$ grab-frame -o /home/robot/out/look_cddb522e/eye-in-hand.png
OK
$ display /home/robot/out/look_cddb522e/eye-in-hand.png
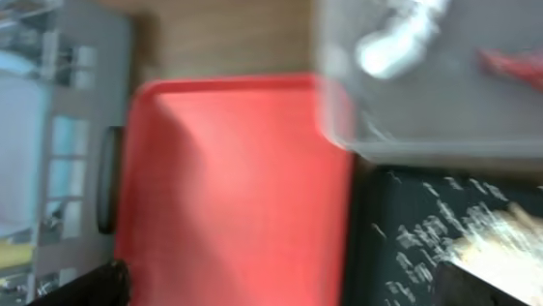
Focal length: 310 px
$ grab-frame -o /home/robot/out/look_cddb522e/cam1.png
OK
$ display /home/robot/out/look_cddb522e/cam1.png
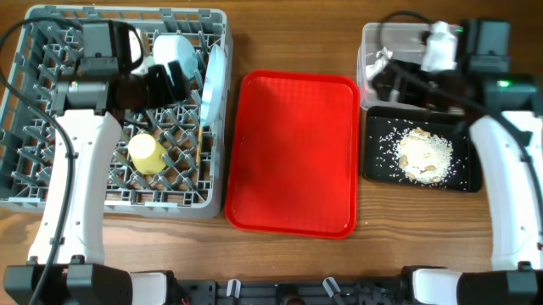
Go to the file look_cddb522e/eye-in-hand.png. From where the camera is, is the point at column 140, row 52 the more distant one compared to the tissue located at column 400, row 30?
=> yes
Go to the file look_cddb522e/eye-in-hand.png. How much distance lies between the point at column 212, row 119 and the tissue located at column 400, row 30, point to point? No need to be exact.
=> 231 mm
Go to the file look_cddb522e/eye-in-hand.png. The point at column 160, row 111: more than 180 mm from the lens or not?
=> yes
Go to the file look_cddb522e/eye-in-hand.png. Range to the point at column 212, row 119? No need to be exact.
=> 393 mm
